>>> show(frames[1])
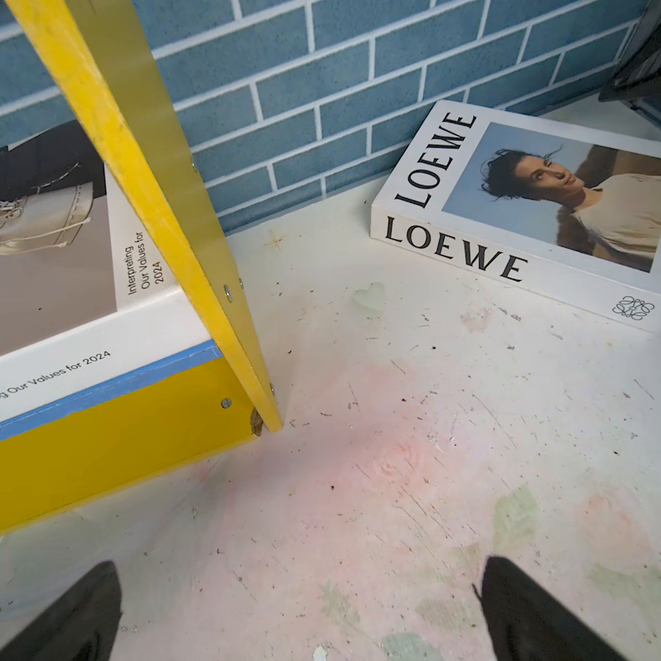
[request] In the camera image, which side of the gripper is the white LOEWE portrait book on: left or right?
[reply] right
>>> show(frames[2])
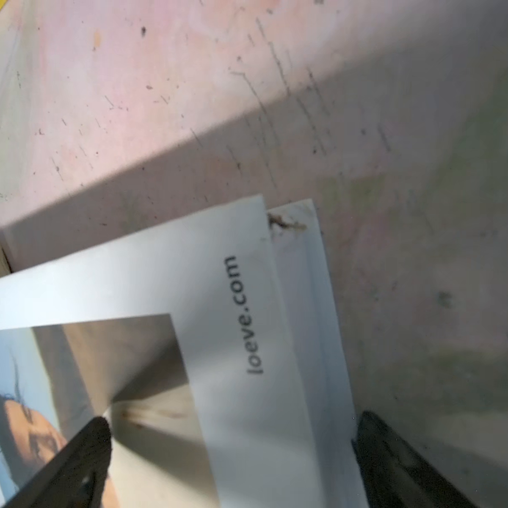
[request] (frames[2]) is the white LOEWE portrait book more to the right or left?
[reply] left
